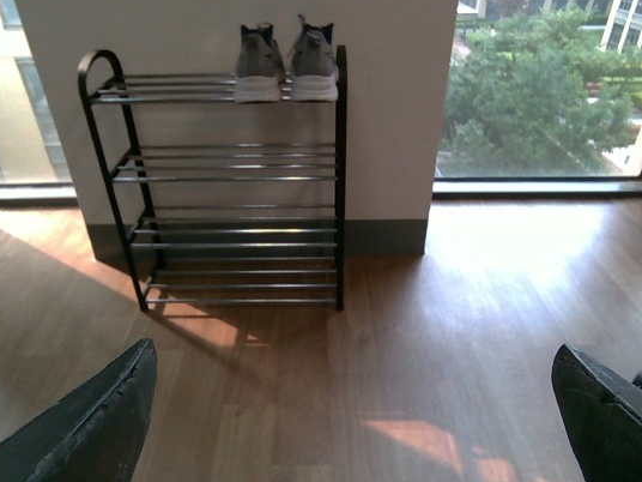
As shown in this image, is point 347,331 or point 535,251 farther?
point 535,251

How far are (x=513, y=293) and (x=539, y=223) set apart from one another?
1.284ft

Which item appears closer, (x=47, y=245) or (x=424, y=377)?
(x=424, y=377)

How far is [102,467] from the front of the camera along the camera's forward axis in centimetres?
7.7

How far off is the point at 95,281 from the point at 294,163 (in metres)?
0.58

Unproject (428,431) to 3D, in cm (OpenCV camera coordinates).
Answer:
(19.0, 33.7, 83.8)

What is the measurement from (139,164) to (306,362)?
61.0cm

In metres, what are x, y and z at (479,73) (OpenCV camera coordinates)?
(0.496, -0.523, 1.498)

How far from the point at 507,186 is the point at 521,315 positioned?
661mm

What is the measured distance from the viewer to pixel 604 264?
4.165 ft

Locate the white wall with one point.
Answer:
[232,4]

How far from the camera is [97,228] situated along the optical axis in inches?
48.70

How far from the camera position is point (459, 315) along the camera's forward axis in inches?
43.07

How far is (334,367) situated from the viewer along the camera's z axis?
0.96 m

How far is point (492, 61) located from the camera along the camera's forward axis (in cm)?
147.9

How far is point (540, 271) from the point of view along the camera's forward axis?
1.24 metres

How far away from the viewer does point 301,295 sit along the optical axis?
1.15 meters

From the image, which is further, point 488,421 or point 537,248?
point 537,248
